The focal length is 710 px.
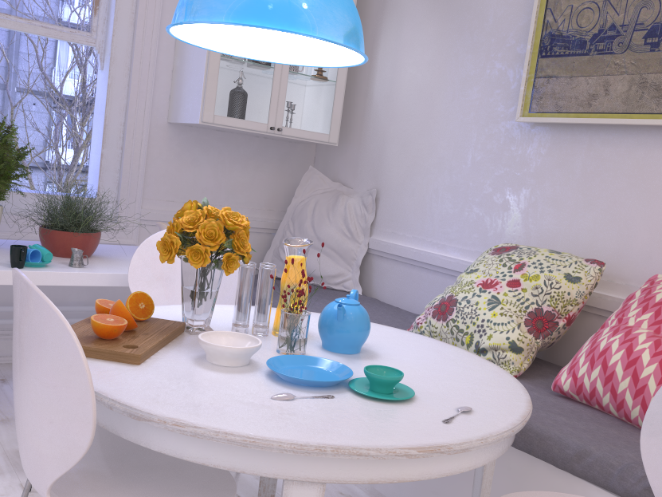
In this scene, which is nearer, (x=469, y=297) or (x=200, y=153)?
(x=469, y=297)

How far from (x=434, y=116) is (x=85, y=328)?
7.31 ft

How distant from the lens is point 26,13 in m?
3.34

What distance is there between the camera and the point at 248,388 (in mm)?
1445

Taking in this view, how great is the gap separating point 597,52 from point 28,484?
2.35m

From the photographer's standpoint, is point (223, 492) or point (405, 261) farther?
point (405, 261)

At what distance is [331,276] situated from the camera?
12.2 ft

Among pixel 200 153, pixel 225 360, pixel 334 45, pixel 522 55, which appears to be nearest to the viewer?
pixel 225 360

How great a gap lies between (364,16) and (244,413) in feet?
10.1

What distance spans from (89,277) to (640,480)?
188cm

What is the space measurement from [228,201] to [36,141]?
3.36 m

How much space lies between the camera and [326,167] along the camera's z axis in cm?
414

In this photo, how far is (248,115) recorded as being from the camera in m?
3.50

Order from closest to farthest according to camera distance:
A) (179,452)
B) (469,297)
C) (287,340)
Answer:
(179,452) → (287,340) → (469,297)

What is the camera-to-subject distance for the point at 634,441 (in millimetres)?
1906

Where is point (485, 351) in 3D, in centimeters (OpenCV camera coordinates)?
(53, 36, 244)

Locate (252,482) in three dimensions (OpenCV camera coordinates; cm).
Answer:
(-27, 81, 244)

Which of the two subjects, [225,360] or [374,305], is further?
[374,305]

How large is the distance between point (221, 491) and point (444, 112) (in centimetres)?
241

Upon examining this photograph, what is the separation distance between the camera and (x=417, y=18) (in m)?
3.55

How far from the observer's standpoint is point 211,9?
1755mm

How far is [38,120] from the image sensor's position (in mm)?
6435

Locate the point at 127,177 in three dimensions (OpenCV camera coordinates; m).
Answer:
(-1.04, -0.36, 3.60)
